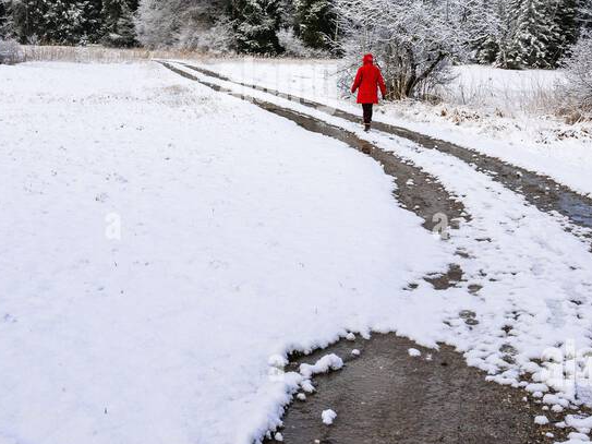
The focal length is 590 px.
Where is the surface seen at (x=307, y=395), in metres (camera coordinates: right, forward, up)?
(0.09, 5.11, -1.37)

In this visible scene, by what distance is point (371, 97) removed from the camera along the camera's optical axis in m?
16.0

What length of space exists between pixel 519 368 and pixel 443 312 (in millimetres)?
1143

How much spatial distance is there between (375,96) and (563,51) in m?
36.7

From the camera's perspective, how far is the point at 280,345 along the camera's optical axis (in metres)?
5.68

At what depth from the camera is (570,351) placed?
5572 mm

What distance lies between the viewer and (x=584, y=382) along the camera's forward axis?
203 inches

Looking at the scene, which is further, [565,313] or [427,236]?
[427,236]

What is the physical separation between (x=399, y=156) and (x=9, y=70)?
23.7 m

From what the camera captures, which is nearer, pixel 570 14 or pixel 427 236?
pixel 427 236

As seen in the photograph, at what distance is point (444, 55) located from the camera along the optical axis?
21460 mm

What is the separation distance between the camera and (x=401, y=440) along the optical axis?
4.48 m

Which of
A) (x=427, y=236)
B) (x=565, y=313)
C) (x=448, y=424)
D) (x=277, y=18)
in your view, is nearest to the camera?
(x=448, y=424)

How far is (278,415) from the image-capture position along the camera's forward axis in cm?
480

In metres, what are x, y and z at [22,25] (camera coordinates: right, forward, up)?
(-28.88, 59.38, 20.77)

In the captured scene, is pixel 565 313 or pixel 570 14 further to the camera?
pixel 570 14

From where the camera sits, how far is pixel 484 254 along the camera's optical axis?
7.86 metres

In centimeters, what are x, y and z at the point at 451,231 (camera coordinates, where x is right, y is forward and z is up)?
(223, 871, -9)

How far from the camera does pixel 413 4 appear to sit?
2055 centimetres

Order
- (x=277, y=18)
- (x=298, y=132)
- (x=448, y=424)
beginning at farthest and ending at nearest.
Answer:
(x=277, y=18) → (x=298, y=132) → (x=448, y=424)

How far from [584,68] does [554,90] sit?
209 centimetres

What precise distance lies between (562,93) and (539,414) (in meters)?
19.1

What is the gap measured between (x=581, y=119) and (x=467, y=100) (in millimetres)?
4871
